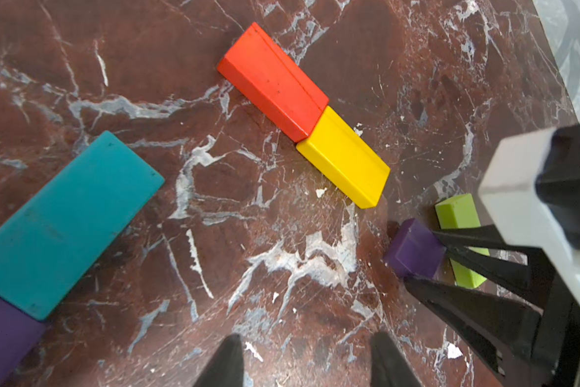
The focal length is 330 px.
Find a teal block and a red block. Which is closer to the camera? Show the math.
Teal block: at (35, 257), depth ≈ 11.3 cm
Red block: at (258, 68), depth ≈ 17.6 cm
Depths: 11.3 < 17.6
Closer to the camera: teal block
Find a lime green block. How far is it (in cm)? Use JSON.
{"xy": [455, 210], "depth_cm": 24.6}
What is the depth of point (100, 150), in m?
0.130
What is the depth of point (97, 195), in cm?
12.6
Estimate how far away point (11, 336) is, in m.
0.106
